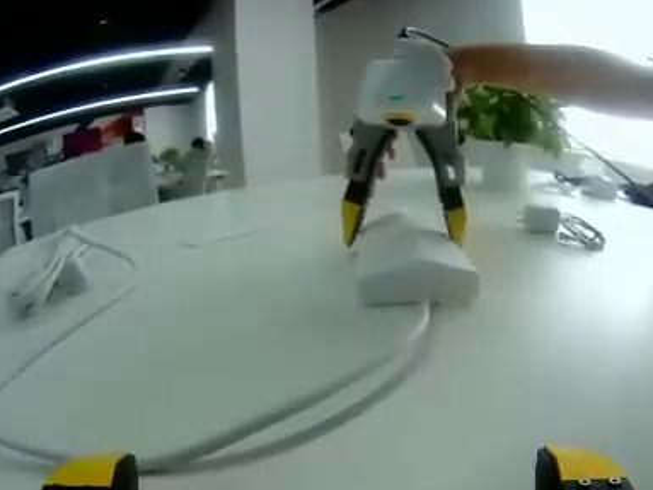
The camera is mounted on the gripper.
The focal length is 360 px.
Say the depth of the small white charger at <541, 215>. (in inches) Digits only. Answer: 17.1
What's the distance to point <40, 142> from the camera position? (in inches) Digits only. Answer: 130.3
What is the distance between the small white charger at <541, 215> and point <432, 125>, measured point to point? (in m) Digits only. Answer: 0.255
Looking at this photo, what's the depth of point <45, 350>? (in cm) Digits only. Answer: 18.4
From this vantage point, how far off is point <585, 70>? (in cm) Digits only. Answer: 29.1
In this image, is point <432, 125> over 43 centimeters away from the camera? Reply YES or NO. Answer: NO.
